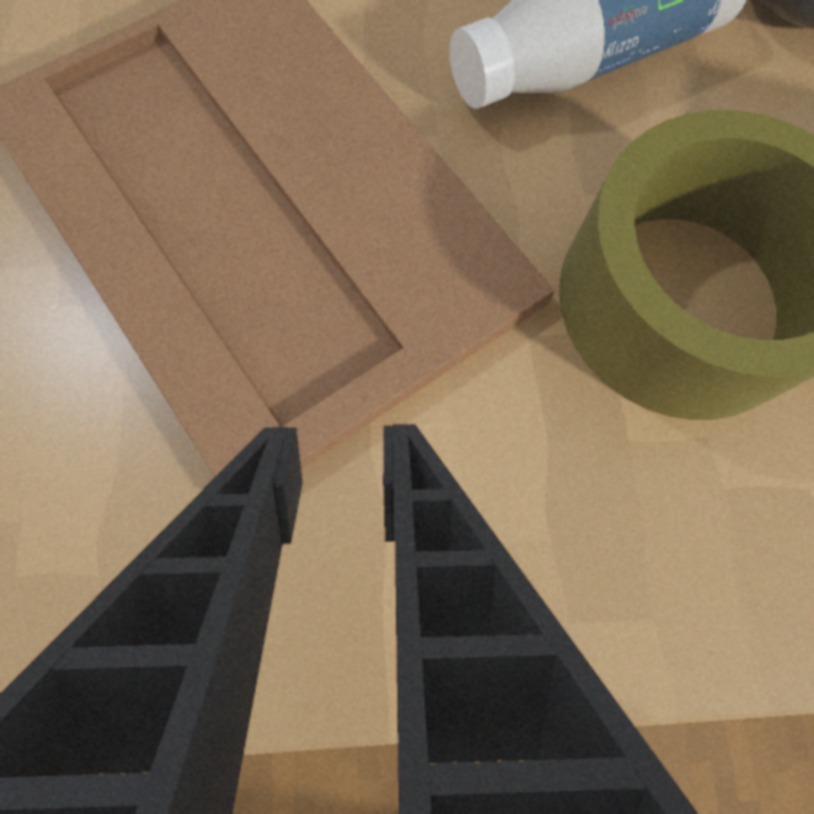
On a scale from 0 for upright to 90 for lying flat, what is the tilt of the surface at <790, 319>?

Roughly 0 degrees.

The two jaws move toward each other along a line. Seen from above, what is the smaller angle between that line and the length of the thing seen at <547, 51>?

Roughly 26 degrees.

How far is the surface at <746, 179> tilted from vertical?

Roughly 0 degrees.

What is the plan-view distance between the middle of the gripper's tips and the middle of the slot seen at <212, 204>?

Roughly 13.5 cm.

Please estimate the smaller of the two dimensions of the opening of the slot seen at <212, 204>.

Roughly 5.3 cm.

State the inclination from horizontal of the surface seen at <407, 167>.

Roughly 0 degrees.

